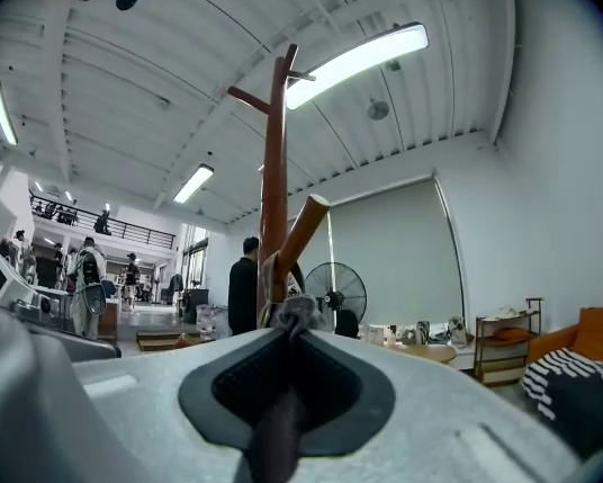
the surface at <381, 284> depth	7.3 feet
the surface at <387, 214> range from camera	7.7 feet
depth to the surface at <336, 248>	8.9 feet
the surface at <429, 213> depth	6.6 feet
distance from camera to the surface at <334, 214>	9.4 feet
